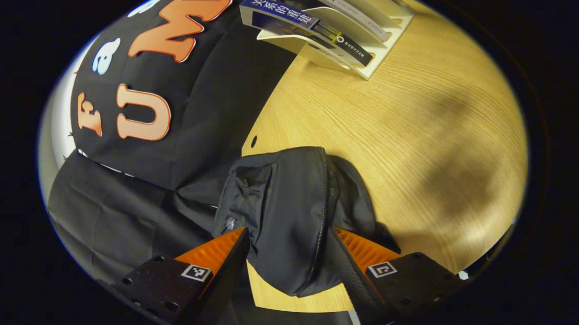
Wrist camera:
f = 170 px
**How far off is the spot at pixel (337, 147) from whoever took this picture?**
About 27.1cm.

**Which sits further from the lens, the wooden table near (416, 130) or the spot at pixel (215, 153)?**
The spot at pixel (215, 153).

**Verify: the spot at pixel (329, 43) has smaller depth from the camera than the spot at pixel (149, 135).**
Yes.

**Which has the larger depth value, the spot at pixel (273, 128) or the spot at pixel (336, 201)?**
The spot at pixel (273, 128).

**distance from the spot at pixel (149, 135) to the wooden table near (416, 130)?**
About 99.1cm.

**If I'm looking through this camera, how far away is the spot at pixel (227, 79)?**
About 56.2cm.

